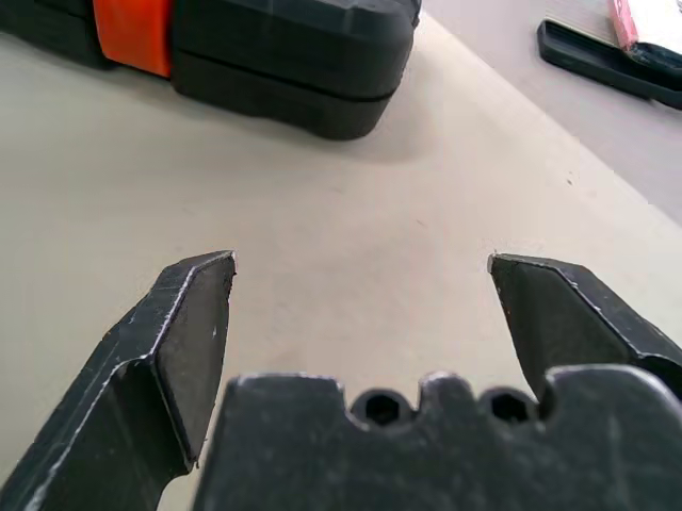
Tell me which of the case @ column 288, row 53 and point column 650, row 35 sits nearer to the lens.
case @ column 288, row 53

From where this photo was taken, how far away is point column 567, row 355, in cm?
7.3

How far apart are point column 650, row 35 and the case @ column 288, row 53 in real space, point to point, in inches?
15.2

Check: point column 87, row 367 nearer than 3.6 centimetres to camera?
no

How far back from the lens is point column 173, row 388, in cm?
6.2

